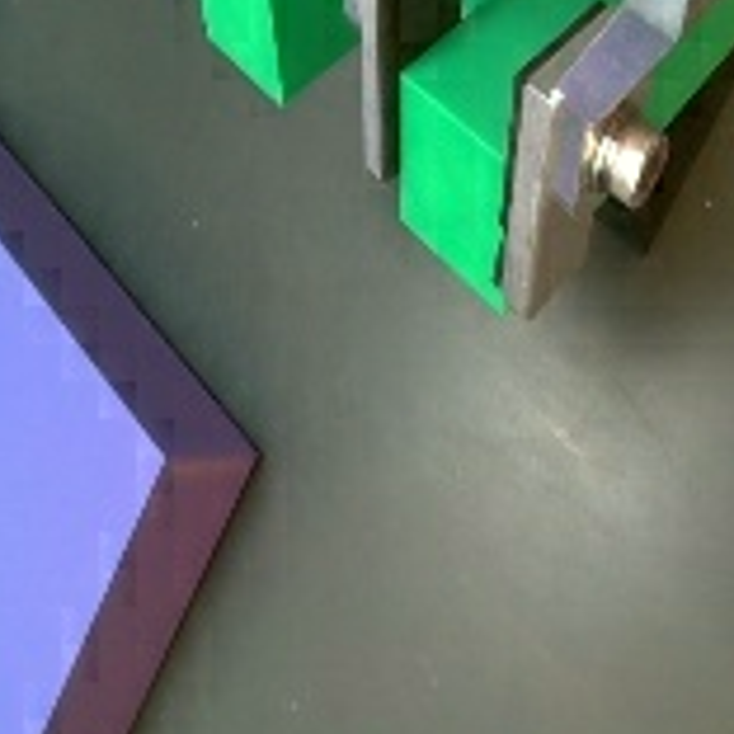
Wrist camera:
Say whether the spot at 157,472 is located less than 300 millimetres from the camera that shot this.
yes
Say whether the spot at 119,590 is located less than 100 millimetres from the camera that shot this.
no
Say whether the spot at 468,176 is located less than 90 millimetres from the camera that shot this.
no
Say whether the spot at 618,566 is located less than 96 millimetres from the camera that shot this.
no
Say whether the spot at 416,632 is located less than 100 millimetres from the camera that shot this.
no
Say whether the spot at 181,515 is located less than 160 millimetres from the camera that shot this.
no
